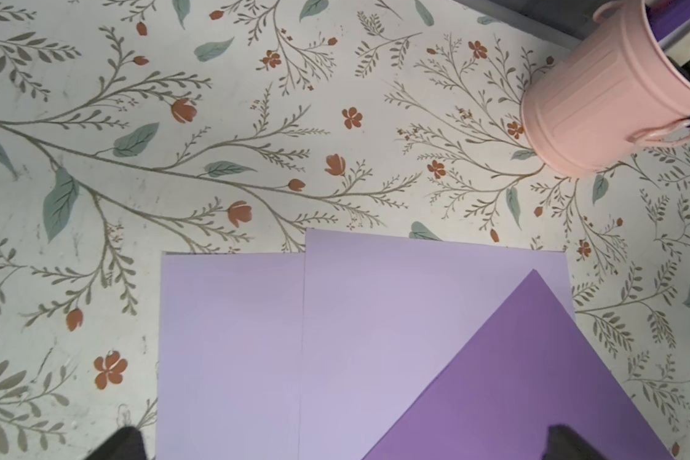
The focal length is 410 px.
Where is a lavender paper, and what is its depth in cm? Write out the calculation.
Pixel: (229, 387)
Opposite edges: (157, 415), (300, 419)
Apparent size = √((300 − 157)² + (419 − 415)²) = 143 px
Real size ≈ 7.8 cm
Distance from the camera = focal length × real size ÷ apparent size = 410 × 7.8 ÷ 143 = 22.4 cm
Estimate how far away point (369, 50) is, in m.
0.336
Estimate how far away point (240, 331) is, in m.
0.245
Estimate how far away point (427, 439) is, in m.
0.257
